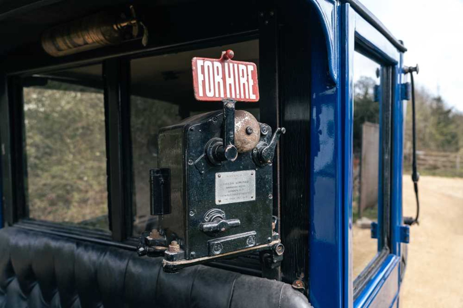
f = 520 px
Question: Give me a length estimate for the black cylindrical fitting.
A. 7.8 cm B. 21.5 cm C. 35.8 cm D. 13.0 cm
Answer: A

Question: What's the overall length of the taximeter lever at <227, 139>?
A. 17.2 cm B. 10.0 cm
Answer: B

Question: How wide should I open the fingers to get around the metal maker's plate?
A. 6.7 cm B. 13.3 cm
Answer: A

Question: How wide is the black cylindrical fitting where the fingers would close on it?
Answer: 3.4 cm

